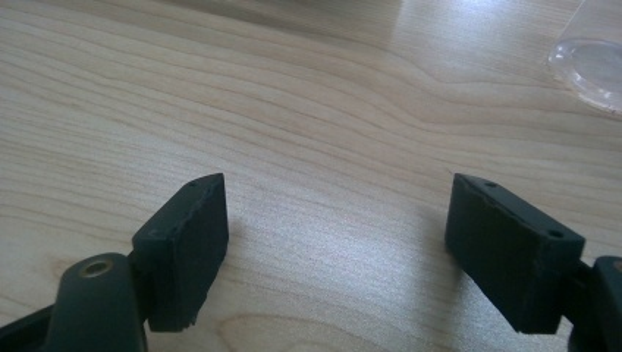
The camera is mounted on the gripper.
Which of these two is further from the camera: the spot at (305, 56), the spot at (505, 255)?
The spot at (305, 56).
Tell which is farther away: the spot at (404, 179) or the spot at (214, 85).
The spot at (214, 85).
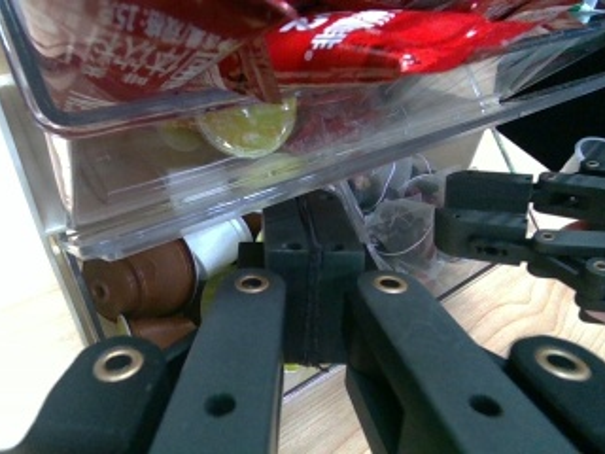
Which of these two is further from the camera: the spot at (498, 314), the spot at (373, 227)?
The spot at (498, 314).
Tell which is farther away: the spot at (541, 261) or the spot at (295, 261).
The spot at (541, 261).
